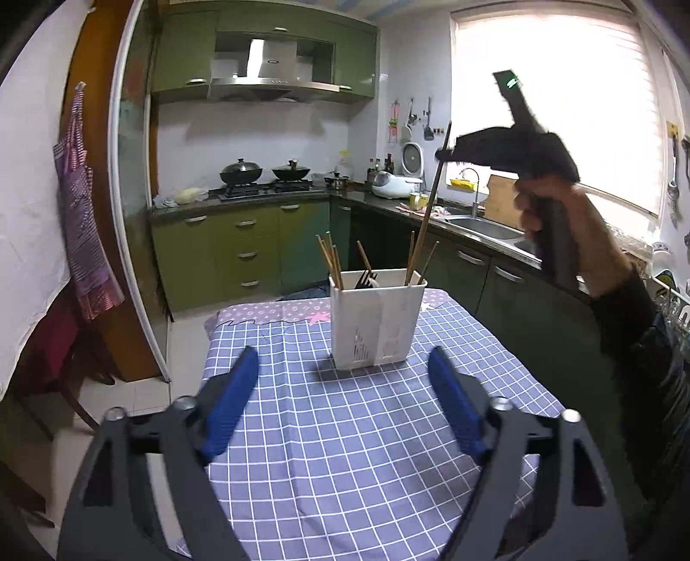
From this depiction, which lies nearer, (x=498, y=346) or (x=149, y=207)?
(x=498, y=346)

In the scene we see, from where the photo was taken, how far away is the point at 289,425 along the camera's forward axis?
0.328 meters

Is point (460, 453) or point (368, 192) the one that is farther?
point (368, 192)

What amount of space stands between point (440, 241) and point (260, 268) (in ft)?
4.109

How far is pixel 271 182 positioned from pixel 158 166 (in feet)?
3.252

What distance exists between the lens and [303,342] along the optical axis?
19.66 inches

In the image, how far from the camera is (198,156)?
1.707 metres

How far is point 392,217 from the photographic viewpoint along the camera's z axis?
132.9 centimetres

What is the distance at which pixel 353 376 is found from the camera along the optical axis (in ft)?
1.395

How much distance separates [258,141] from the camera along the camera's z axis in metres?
1.911

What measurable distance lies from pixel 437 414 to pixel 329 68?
89.79 inches

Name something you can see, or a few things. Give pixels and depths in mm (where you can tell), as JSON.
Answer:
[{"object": "sink", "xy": [487, 227], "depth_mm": 1230}, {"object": "checked tablecloth", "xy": [345, 453], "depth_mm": 293}, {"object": "chair", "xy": [56, 358]}, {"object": "white utensil holder", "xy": [376, 319], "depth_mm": 399}]

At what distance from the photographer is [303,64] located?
175.0 centimetres

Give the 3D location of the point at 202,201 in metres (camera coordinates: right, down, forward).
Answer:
(-0.949, -0.552, 1.567)

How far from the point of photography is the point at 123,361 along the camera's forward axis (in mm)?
1033

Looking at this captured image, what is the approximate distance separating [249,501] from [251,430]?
0.111 metres

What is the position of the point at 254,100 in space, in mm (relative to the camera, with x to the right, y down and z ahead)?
(-721, -1494, 1717)

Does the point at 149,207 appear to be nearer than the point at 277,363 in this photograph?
No
